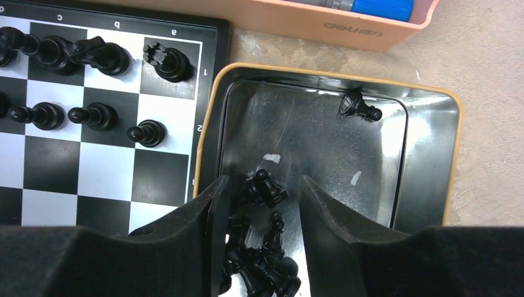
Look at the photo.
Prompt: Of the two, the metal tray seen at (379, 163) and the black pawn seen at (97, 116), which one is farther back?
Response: the metal tray

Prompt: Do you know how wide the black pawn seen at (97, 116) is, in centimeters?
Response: 1.4 centimeters

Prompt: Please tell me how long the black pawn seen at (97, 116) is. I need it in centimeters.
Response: 2.4 centimeters

